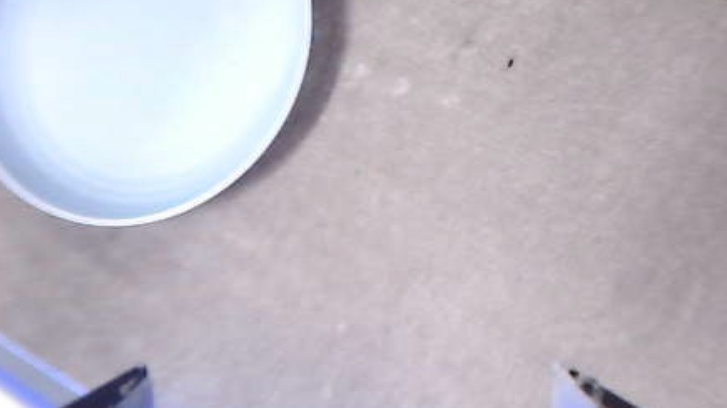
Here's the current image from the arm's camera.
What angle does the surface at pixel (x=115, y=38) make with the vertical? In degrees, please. 88°.
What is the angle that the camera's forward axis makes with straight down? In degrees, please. 14°.
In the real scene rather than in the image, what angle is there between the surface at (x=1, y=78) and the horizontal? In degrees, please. 45°.
